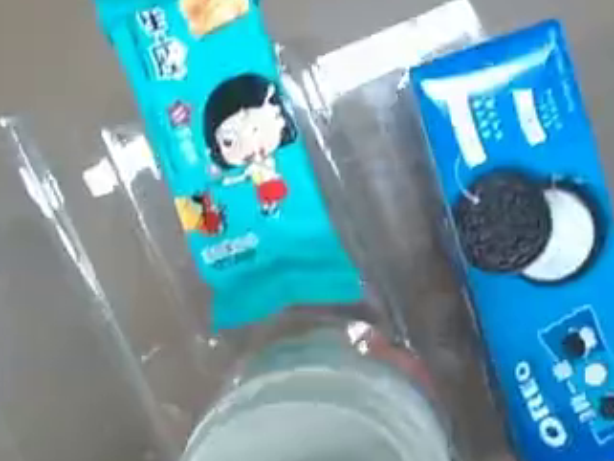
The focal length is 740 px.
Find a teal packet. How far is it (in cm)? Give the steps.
Location: (184, 31)
Edges: (160, 162), (293, 121)
Size in the image = √((293 − 160)² + (162 − 121)²) = 139 px
True size ≈ 4.6 cm
Depth = focal length × true size ÷ size in the image = 740 × 4.6 ÷ 139 = 24.5 cm
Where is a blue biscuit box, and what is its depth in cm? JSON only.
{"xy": [504, 117], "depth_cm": 28.0}
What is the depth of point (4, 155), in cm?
36.3
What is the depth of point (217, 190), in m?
0.243
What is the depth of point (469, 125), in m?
0.281
